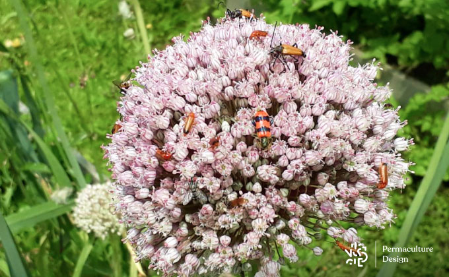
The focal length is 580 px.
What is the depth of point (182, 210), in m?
0.460
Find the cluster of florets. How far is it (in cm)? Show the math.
Position in the image: (96, 211)
Edge pixels: (86, 185), (105, 237)
Size in the image = sqrt((105 - 86)^2 + (237 - 185)^2) = 55 px
Physical size: about 6.5 cm
Distance = focal length * physical size / size in the image = 580 * 6.5 / 55 = 68.5 cm
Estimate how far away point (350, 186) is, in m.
0.457
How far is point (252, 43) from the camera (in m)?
0.481
